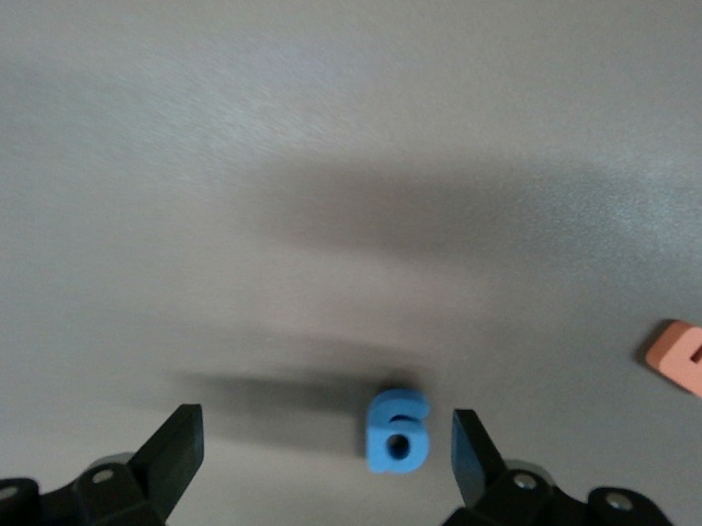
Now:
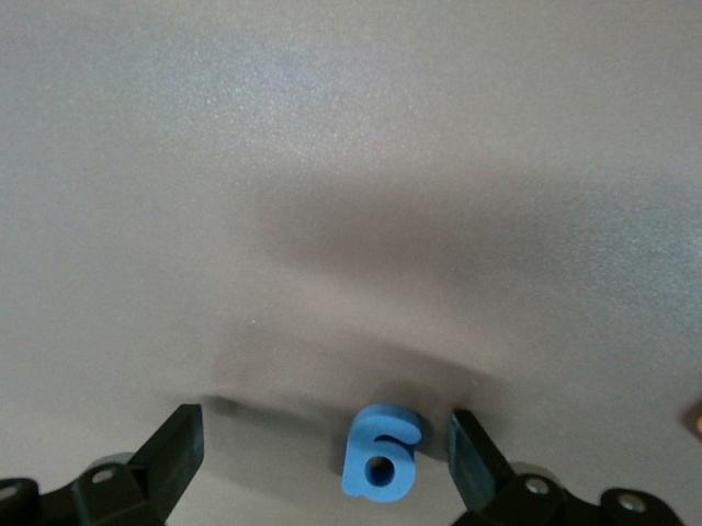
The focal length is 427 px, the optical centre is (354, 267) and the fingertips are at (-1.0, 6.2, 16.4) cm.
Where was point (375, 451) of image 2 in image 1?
[391, 430]
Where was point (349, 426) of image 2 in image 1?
[365, 409]
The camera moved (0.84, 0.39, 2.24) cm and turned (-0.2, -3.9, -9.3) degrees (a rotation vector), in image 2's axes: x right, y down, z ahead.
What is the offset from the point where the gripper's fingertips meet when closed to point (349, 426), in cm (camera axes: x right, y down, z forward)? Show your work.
Match in image 1: (365, 409)
Lens distortion: small
With the camera's turn undone = (365, 409) rotated by (0.2, 3.9, 9.3) degrees = (371, 410)
Disparity in x = 371 - 349 = 22 px
Pixels from centre = 371 - 354 = 17 px
Depth = (focal length * move right - pixels from centre * move ahead) / disparity = (427 * 0.84 - 17 * 2.24) / 22 = (358.68 - 38.08) / 22 = 320.6 / 22 = 14.6 cm
Right of the camera = (x - centre x) * depth / focal length = (349 - 354) * 14.6 / 427 = -0.2 cm
Down from the camera = (y - centre y) * depth / focal length = (426 - 267) * 14.6 / 427 = 5.4 cm
From the fingertips = (right, down, depth) - fingertips = (-0.2, 5.4, 14.6) - (-1.0, 6.2, 16.4) = (0.8, -0.8, -1.8) cm
Between the fingers? yes
